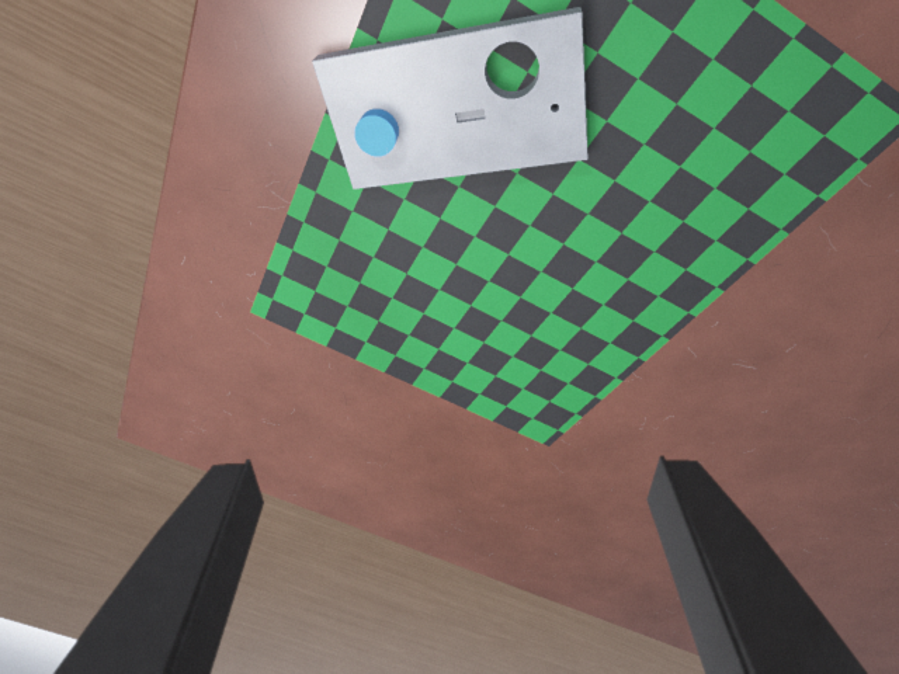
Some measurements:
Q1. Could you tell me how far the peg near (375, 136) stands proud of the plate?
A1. 1 centimeter

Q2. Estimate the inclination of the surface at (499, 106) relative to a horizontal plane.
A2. 1°

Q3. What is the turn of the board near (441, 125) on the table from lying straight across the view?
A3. 11°

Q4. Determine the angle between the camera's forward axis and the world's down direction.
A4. 42°

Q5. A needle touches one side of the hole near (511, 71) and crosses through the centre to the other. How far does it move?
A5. 3 centimeters

